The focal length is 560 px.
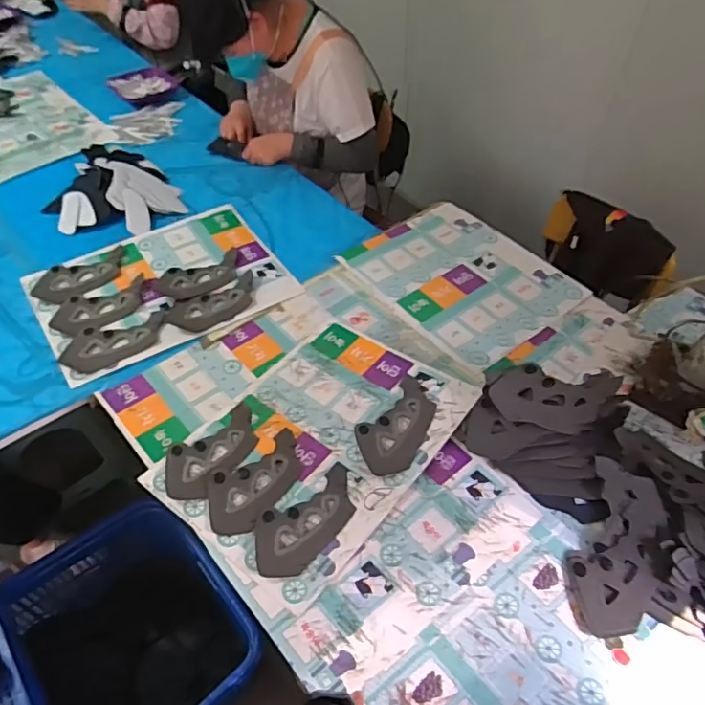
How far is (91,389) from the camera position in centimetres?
116.1

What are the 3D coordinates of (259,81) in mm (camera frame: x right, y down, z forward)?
(-271, -778, 1798)

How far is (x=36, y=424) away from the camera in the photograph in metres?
1.140

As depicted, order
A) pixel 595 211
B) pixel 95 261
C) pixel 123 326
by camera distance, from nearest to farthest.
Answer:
pixel 123 326, pixel 95 261, pixel 595 211

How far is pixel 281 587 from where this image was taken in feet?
2.808

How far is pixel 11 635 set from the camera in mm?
1007

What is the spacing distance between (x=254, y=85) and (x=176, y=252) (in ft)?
2.252

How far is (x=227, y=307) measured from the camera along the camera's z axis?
1300 millimetres

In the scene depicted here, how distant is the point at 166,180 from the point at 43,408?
30.97 inches

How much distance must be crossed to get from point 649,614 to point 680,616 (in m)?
0.046

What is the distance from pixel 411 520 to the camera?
934 millimetres

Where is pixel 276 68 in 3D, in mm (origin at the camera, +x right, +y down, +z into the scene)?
(-212, -788, 1738)

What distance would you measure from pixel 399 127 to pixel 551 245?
65.6 centimetres

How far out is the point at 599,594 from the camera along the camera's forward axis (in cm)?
85.4

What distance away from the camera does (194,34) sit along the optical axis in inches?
61.88

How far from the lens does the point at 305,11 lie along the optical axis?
1635mm

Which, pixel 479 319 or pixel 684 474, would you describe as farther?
pixel 479 319

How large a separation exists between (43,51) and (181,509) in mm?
2065

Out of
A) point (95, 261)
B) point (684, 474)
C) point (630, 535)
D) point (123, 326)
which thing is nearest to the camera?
point (630, 535)

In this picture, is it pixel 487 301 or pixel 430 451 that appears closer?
pixel 430 451

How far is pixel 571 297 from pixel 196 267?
0.898 meters

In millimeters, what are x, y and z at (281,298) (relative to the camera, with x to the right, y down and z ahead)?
(-161, -111, 1327)
